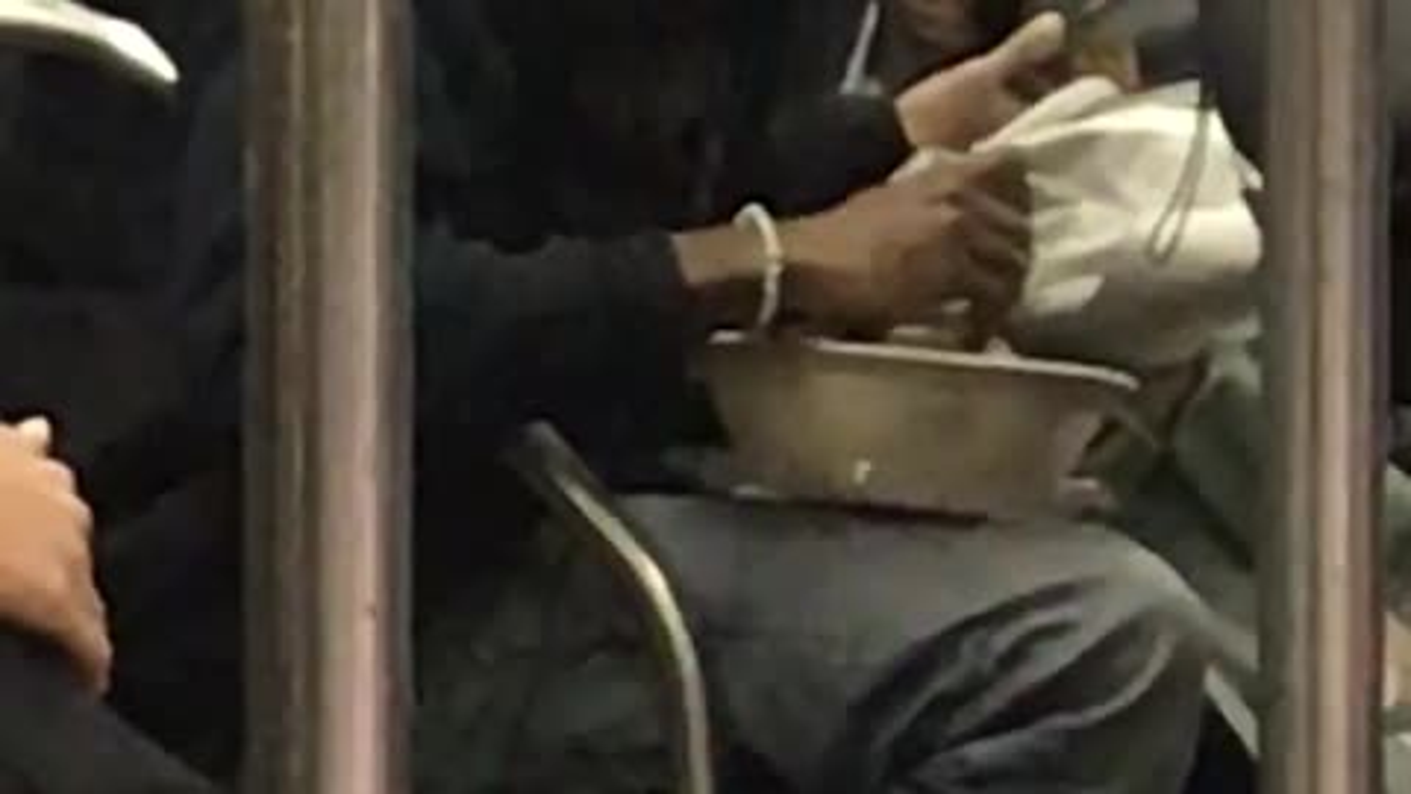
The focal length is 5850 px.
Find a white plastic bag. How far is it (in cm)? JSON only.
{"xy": [1133, 227], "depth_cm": 387.1}
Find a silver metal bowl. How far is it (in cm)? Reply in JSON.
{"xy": [906, 424], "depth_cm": 358.7}
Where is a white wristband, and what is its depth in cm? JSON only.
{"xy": [771, 263], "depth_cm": 354.8}
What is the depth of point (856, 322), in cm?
359.2
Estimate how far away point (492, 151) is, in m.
3.58
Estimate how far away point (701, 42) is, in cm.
369.6
